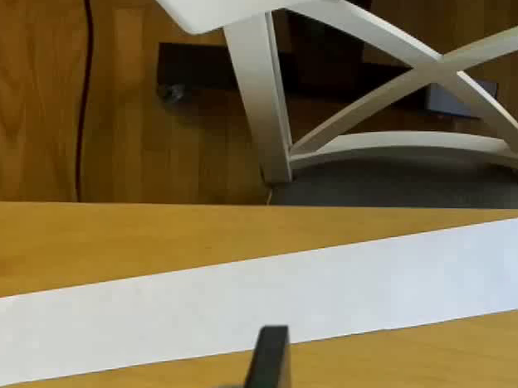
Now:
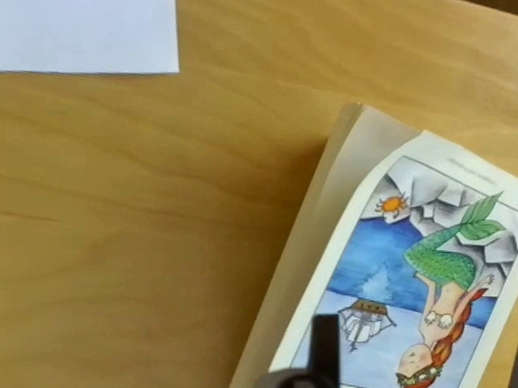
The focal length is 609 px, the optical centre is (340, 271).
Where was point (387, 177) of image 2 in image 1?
out of view
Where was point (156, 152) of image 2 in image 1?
out of view
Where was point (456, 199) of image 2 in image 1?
out of view
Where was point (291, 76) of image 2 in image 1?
out of view
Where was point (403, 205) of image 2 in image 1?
out of view
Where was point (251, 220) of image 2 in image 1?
out of view
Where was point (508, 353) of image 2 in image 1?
out of view
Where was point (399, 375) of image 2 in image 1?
out of view
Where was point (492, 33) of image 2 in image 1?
out of view
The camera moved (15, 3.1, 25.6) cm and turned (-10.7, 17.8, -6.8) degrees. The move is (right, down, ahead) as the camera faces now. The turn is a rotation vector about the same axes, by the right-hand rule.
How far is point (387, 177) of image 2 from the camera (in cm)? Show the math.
Same point in image 1: out of view, so can't triangulate
Estimated depth ≈ 26.3 cm
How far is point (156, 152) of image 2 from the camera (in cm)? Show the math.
Same point in image 1: out of view, so can't triangulate
Estimated depth ≈ 30.3 cm
